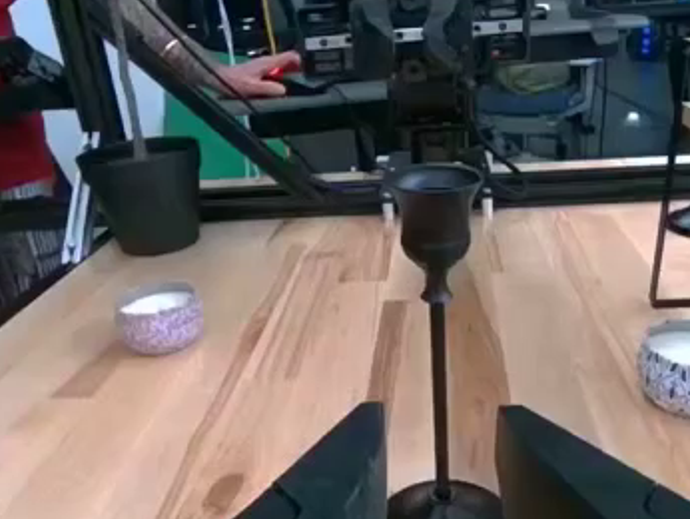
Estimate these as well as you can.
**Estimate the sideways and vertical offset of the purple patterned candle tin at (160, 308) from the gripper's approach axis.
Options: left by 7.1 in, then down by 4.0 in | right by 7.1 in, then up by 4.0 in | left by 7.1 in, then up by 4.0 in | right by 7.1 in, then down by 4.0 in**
left by 7.1 in, then down by 4.0 in

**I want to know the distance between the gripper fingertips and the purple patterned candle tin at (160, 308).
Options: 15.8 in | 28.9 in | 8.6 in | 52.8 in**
15.8 in

